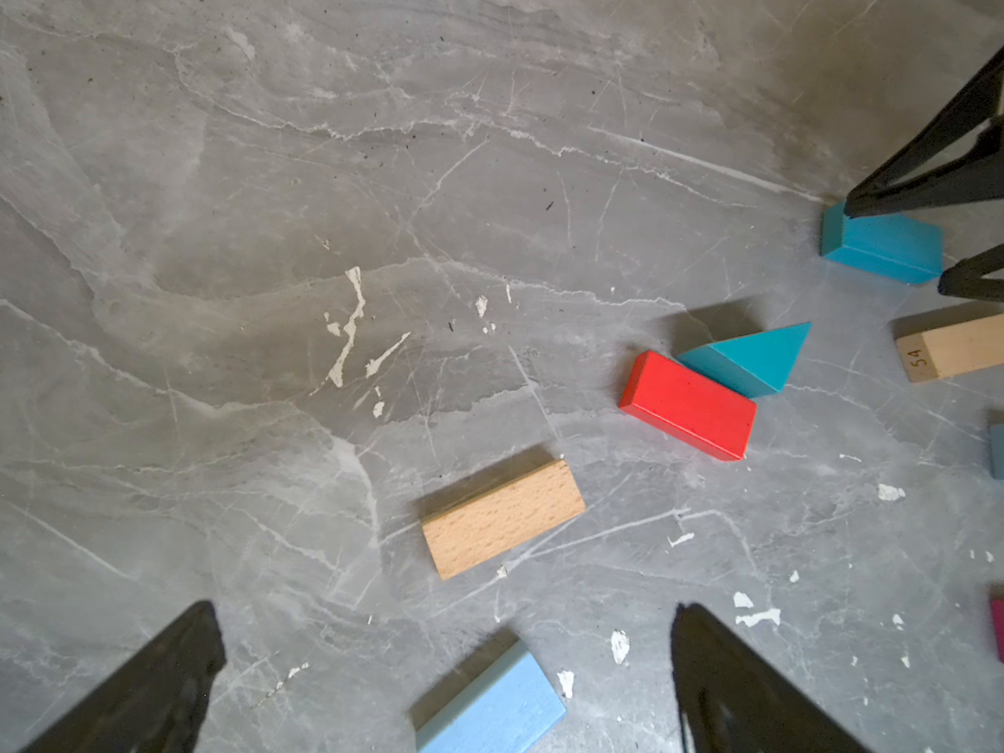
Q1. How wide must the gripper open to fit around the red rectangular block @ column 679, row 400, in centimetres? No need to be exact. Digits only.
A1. 3

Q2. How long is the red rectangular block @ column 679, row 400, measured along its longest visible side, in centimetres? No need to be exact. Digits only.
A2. 6

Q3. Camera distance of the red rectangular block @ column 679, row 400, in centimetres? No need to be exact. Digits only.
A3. 22

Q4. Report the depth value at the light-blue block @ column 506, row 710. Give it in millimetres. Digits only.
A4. 192

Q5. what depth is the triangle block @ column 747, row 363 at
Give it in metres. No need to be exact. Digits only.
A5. 0.22

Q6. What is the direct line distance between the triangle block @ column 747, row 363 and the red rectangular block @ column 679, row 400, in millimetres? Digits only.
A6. 34

